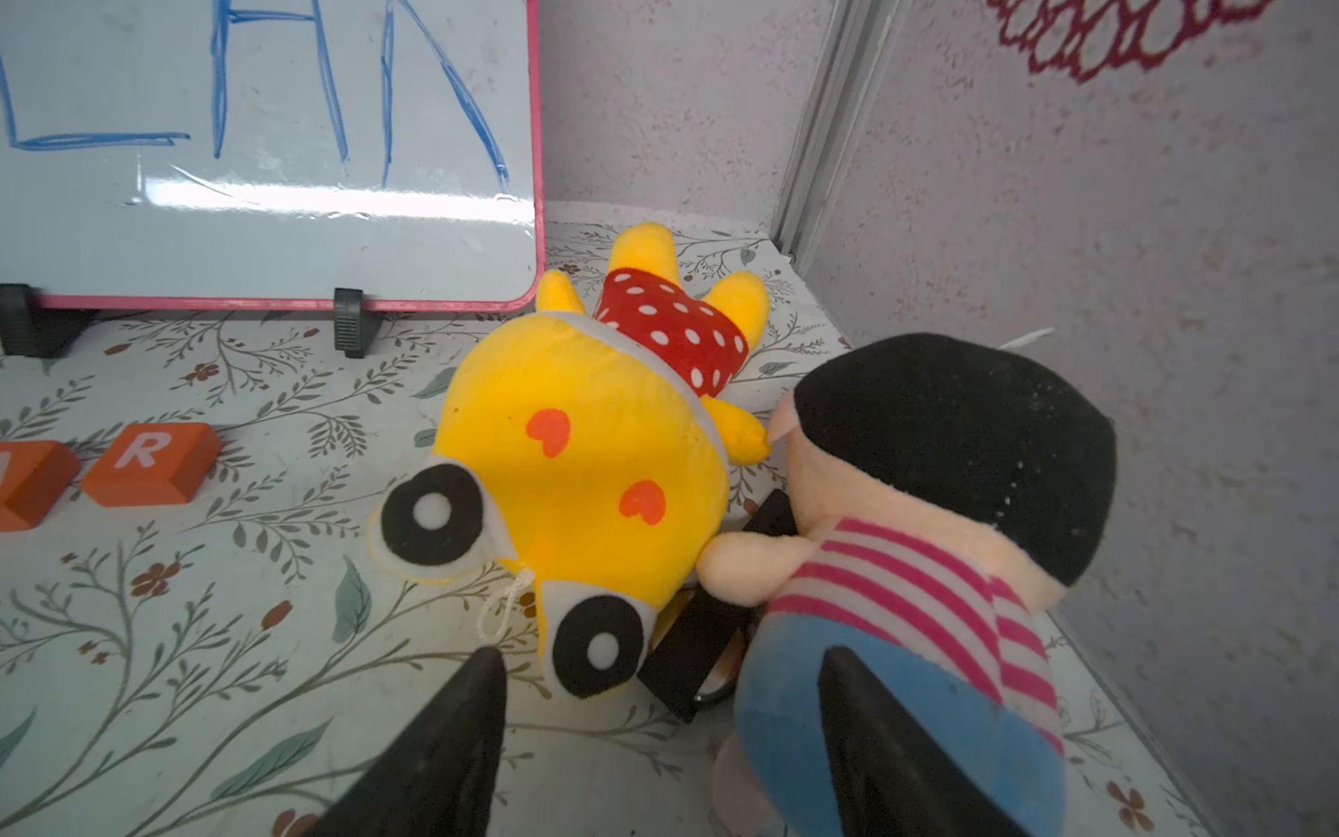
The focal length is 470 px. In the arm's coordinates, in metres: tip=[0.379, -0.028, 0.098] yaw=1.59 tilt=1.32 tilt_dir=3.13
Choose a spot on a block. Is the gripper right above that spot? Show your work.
Block: pixel (150, 469)
Going straight down, the gripper lands at: (632, 794)
Gap right in the picture ≈ -0.199 m
Gap up in the picture ≈ 0.087 m
Picture right, in the arm's axes = (cos(yaw), sin(yaw)) = (cos(1.59), sin(1.59)) = (-0.019, 1.000)
Picture up, in the arm's axes = (-sin(yaw), cos(yaw)) = (-1.000, -0.019)
Move = gap right × picture right + gap up × picture up = -0.199 × (-0.019, 1.000) + 0.087 × (-1.000, -0.019) = (-0.083, -0.201) m
New position = tip + move = (0.379, -0.028) + (-0.083, -0.201) = (0.296, -0.229) m
Distance to move = √((-0.083)² + (-0.201)²) = 0.217 m
Lined up (within 0.02 m)? 0.217 ≥ 0.02, so no
